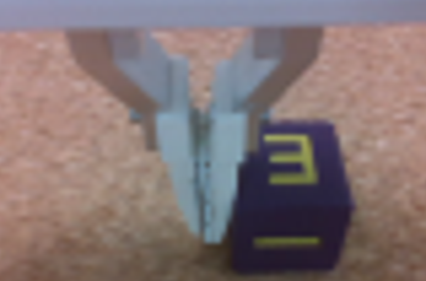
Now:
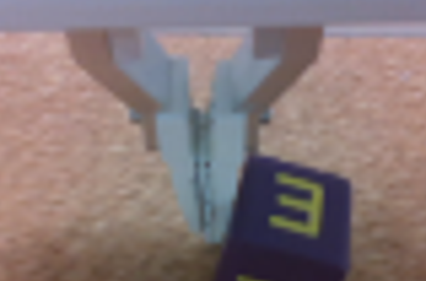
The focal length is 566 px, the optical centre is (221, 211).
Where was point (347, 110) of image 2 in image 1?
out of view
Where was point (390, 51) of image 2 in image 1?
out of view
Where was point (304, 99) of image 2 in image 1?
out of view
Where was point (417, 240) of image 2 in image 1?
out of view
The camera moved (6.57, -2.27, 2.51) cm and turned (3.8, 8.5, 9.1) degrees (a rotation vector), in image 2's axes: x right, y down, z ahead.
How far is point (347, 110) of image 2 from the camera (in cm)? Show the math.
Match in image 1: out of view, so can't triangulate
Depth ≈ 25.3 cm
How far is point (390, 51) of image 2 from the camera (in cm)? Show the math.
Match in image 1: out of view, so can't triangulate
Depth ≈ 28.6 cm
